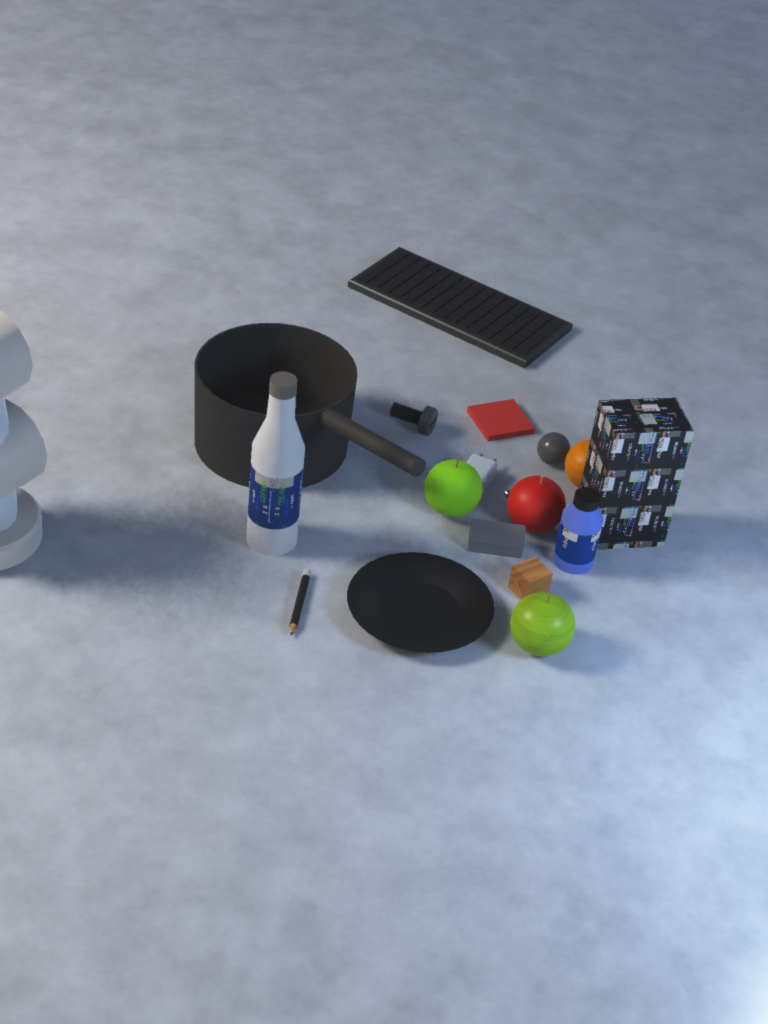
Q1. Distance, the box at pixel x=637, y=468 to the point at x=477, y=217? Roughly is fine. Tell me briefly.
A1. 0.8 m or so.

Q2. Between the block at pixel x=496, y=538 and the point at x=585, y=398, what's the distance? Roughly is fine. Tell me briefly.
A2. Roughly 0.4 m.

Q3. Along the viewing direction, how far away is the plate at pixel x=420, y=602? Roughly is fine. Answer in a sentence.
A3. The camera is 2.0 m from the plate at pixel x=420, y=602.

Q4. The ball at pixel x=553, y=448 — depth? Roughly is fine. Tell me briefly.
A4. Depth: 2.2 m.

